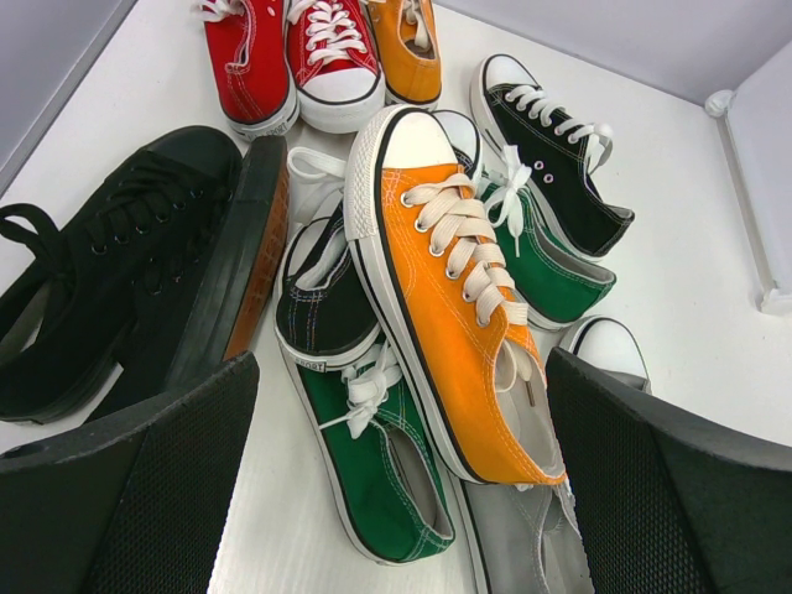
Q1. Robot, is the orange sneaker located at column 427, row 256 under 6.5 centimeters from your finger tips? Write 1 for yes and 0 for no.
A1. 0

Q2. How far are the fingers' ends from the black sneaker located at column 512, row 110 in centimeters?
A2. Approximately 41.5 centimeters

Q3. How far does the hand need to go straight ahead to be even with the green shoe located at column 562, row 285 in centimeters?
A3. Approximately 17.9 centimeters

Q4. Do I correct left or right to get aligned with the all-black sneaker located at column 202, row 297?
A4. Left

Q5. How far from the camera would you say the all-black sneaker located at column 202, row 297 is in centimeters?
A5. Approximately 28.8 centimeters

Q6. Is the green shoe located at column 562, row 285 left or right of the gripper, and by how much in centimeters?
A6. 13.3 centimeters to the right

